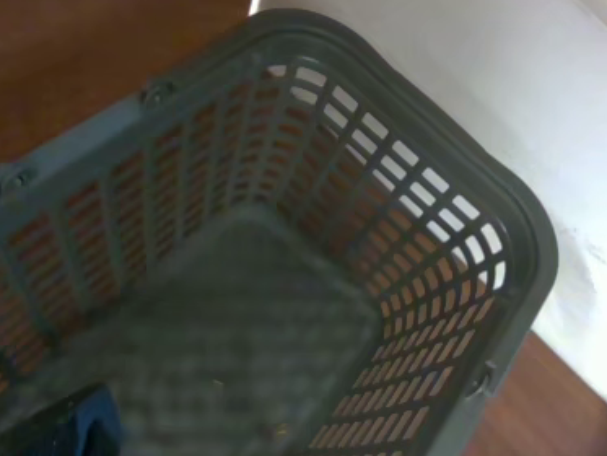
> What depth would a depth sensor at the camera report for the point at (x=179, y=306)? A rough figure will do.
553 mm.
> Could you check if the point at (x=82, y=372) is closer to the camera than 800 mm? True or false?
True.
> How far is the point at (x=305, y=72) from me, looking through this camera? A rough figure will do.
452 mm.
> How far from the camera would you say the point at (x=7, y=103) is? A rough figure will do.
516 mm.
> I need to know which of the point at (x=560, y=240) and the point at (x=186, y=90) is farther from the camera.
The point at (x=560, y=240).
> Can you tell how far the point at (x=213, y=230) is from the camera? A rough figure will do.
591 mm.
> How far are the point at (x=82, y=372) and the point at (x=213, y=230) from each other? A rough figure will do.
183 mm.
